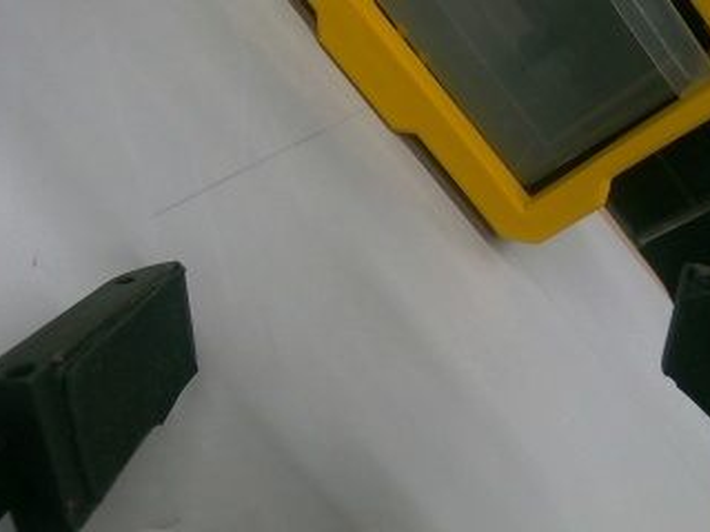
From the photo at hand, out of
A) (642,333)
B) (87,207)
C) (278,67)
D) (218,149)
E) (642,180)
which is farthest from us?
(642,180)

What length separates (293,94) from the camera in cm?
18.0

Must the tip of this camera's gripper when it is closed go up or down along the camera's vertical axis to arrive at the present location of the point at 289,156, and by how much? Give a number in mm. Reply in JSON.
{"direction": "up", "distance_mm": 43}

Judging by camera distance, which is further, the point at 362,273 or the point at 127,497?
the point at 362,273

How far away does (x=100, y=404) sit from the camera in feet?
0.215

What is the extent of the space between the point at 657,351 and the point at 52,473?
0.317m

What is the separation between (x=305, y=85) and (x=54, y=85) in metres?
0.088

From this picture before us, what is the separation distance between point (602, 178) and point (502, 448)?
106mm

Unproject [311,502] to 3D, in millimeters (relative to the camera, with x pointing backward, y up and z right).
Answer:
(-112, -55, -10)

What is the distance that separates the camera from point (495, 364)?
17.9 cm

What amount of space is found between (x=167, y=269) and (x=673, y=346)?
92mm

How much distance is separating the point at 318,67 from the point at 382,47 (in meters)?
0.027

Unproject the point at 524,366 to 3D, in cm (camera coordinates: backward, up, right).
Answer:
(-18.9, -4.1, 6.8)

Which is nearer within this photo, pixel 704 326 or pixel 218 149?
pixel 704 326

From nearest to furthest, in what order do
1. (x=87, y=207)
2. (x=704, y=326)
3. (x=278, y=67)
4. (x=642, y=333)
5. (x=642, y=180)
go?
(x=704, y=326) < (x=87, y=207) < (x=278, y=67) < (x=642, y=333) < (x=642, y=180)

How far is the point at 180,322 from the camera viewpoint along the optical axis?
8.7 cm

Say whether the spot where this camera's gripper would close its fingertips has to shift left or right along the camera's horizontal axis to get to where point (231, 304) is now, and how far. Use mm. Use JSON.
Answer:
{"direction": "left", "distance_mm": 47}

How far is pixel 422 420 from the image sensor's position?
144mm

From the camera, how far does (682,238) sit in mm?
1314

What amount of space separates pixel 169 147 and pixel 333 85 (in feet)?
0.288

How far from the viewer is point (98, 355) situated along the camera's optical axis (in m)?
0.064

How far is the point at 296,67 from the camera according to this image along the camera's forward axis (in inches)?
7.41

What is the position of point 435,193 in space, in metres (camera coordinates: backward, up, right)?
(-0.208, 0.031, 0.035)

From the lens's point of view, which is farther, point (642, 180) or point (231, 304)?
point (642, 180)

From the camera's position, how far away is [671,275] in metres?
1.384

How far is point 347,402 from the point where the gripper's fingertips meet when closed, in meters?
0.041

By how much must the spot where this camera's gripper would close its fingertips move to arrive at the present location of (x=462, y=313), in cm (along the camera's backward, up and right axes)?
(-6.9, -1.2, 2.4)
